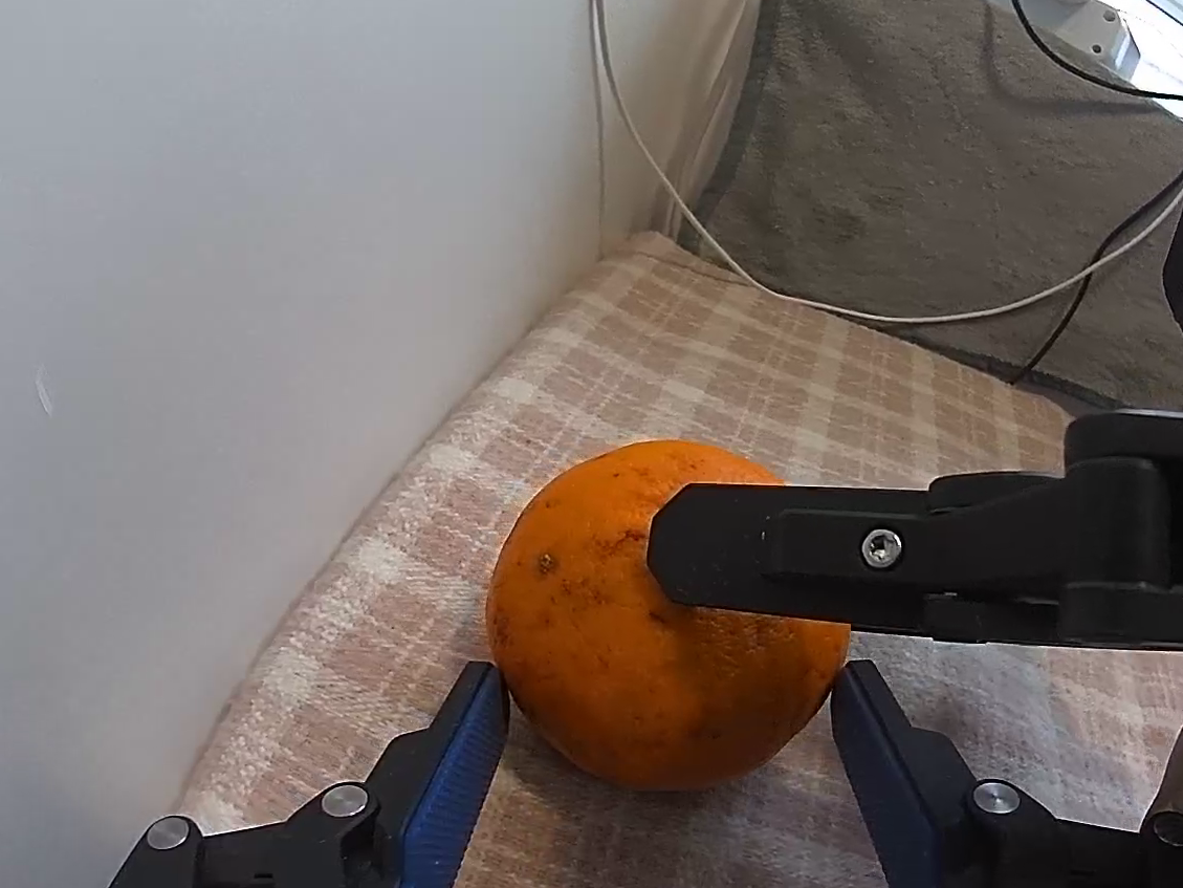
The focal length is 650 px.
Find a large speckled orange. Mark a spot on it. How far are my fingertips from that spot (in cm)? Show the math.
Where the fingertips would meet: at (671, 673), depth ~ 13.1 cm
Large speckled orange: at (651, 690), depth ~ 9.9 cm
Ahead = object depth - fingertip depth = 9.9 - 13.1 = -3.2 cm
Right of the fingertips ~ -0.3 cm
Down from the fingertips ~ -0.6 cm
Distance = sqrt(ahead**2 + right**2 + down**2) = sqrt((-3.2)**2 + (-0.3)**2 + (-0.6)**2) = 3.3 cm
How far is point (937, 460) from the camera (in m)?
0.25
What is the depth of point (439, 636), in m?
0.14
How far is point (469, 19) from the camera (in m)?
0.11
